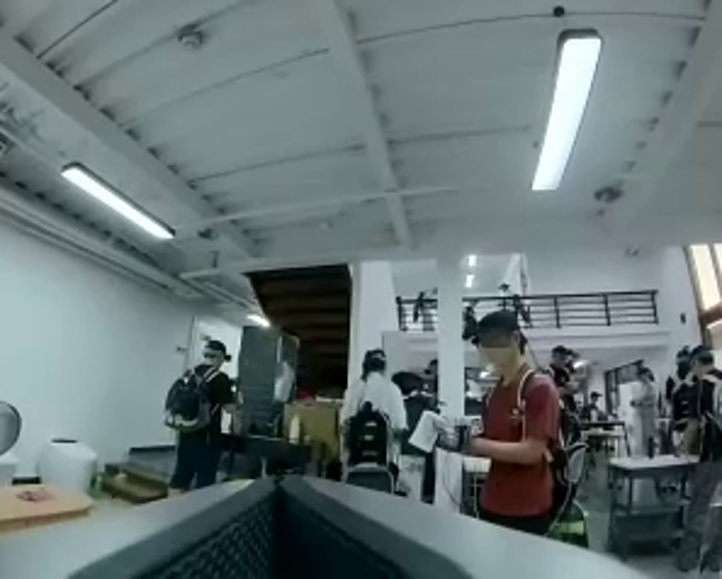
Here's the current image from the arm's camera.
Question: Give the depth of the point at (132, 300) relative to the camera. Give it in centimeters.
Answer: approx. 368.1 cm

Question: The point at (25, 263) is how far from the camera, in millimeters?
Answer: approx. 2417 mm

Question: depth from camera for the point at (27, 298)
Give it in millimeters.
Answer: approx. 2438 mm

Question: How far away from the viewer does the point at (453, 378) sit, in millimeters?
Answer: approx. 2937 mm

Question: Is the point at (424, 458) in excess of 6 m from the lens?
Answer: nope

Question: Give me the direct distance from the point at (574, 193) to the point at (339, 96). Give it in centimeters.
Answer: approx. 202.5 cm

